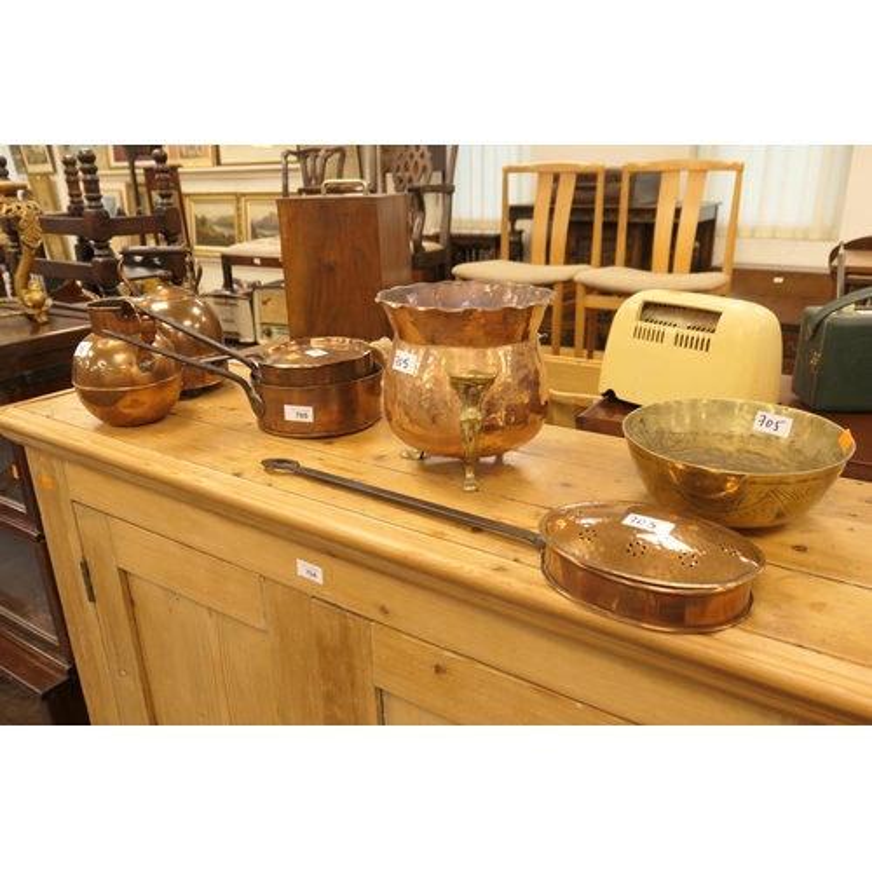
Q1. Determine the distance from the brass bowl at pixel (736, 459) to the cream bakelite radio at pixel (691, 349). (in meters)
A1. 0.37

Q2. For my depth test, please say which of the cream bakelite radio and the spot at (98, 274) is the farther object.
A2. spot at (98, 274)

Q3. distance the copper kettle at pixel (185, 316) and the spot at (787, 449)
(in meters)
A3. 0.96

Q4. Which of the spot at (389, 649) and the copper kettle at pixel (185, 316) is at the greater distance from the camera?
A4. copper kettle at pixel (185, 316)

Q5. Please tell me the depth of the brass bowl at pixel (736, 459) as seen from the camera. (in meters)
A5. 1.46

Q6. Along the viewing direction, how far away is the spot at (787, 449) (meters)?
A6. 1.44

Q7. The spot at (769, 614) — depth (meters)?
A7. 1.21

